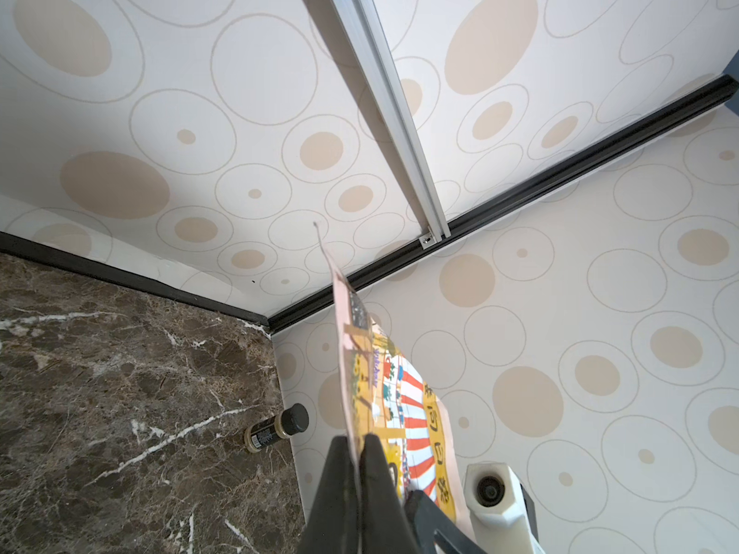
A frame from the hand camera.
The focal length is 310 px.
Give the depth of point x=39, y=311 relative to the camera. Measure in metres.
0.313
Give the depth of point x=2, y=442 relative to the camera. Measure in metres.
0.251
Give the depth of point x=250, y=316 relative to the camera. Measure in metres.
0.672
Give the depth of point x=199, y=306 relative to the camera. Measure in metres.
0.543
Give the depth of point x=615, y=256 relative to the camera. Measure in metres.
0.562
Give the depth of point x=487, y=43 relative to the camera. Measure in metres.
0.354
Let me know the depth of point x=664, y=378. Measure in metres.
0.493
